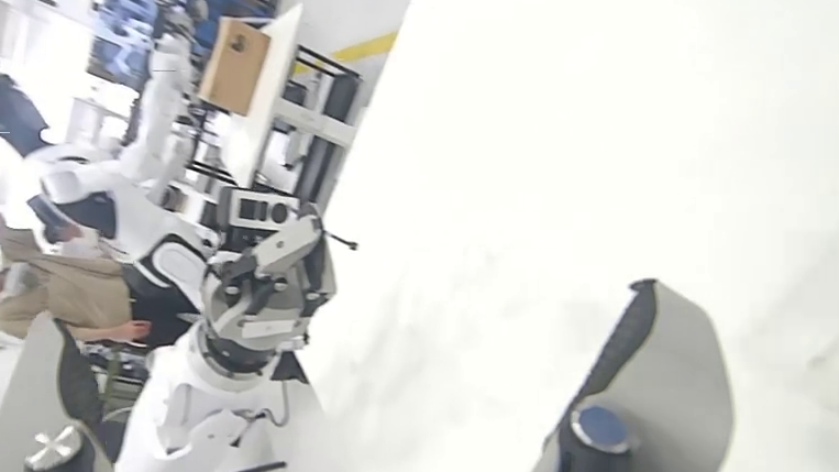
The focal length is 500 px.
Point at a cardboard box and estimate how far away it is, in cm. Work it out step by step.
Position in the image: (241, 50)
Endpoints: (220, 108), (247, 24)
Apparent span = sqrt((247 - 220)^2 + (108 - 24)^2) = 88 px
Physical span ≈ 30.9 cm
Depth = focal length * physical span / apparent span = 500 * 30.9 / 88 = 175.6 cm
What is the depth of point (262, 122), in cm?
162.8
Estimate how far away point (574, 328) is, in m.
0.31
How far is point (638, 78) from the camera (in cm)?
30.2
